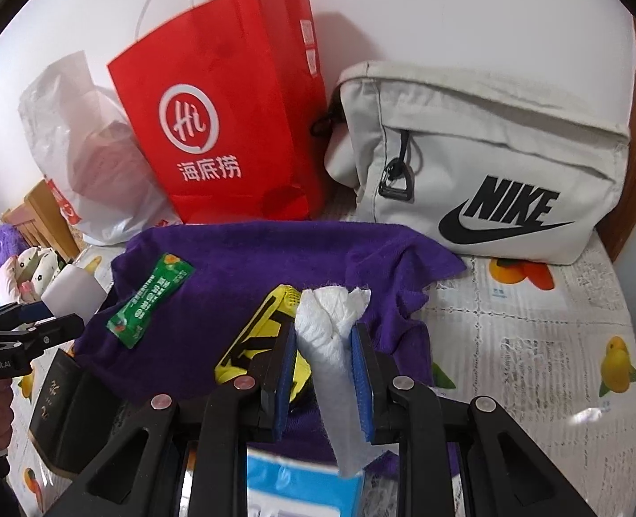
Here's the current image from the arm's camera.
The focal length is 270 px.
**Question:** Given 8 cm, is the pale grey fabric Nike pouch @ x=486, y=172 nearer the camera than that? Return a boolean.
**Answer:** false

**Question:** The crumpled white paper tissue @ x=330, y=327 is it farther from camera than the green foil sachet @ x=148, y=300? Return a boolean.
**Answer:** false

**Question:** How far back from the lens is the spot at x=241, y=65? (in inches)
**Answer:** ~7.5 in

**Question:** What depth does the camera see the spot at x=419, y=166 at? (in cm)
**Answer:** ~21.6 cm

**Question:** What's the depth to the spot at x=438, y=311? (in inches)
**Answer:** ~8.8 in

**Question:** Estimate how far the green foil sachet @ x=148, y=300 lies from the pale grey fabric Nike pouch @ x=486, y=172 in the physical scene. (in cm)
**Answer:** ~36.6 cm

